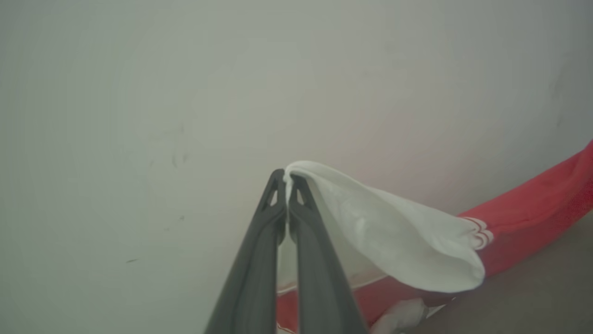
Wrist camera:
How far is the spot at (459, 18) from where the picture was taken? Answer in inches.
I'd say 11.8 inches.
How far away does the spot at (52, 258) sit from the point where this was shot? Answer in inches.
About 10.0 inches from the camera.
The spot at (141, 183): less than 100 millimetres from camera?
Nope
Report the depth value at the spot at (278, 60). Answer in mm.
About 259 millimetres from the camera.
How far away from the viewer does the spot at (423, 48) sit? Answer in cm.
It's roughly 29.7 centimetres from the lens.
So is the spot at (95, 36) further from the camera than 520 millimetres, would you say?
Nope
